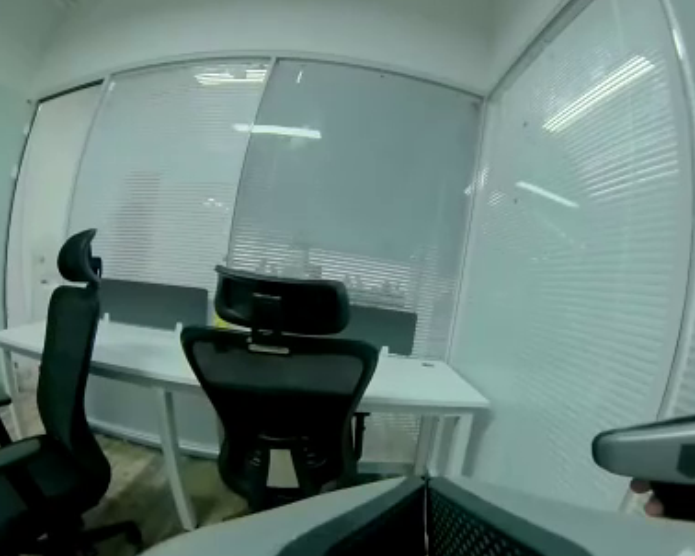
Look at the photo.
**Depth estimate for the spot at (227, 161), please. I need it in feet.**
About 5.1 ft from the camera.

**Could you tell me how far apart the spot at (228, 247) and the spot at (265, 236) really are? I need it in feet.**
About 0.7 ft apart.

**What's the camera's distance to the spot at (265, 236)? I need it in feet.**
I'd say 5.0 ft.

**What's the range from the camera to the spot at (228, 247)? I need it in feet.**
It's roughly 5.0 ft from the lens.

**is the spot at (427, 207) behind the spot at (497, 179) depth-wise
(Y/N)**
Y

